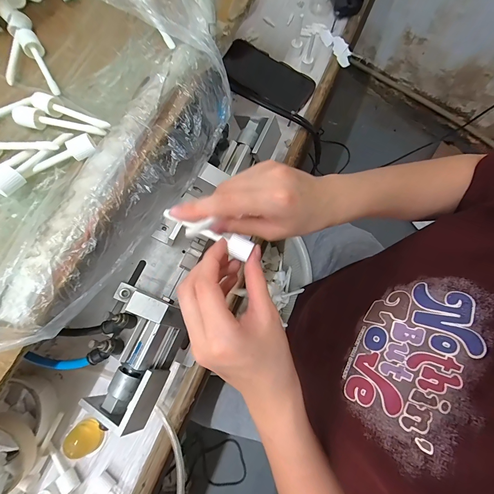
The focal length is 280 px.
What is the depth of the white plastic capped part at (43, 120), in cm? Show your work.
Opposite edges: (11, 110), (103, 135)
Physical span: about 9.1 cm
Apparent span = sqrt((103 - 11)^2 + (135 - 110)^2) = 95 px
Depth = focal length * physical span / apparent span = 280 * 9.1 / 95 = 26.8 cm
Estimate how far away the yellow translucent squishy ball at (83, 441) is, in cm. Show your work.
Opposite edges: (66, 457), (100, 423)
Physical span: about 5.5 cm
Apparent span = sqrt((100 - 66)^2 + (457 - 423)^2) = 48 px
Depth = focal length * physical span / apparent span = 280 * 5.5 / 48 = 32.1 cm
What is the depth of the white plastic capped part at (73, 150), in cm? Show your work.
Opposite edges: (32, 171), (93, 142)
Physical span: about 6.2 cm
Apparent span = sqrt((93 - 32)^2 + (171 - 142)^2) = 68 px
Depth = focal length * physical span / apparent span = 280 * 6.2 / 68 = 25.5 cm
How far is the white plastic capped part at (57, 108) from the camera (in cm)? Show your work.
Opposite edges: (33, 93), (107, 129)
Physical span: about 8.0 cm
Apparent span = sqrt((107 - 33)^2 + (129 - 93)^2) = 82 px
Depth = focal length * physical span / apparent span = 280 * 8.0 / 82 = 27.3 cm
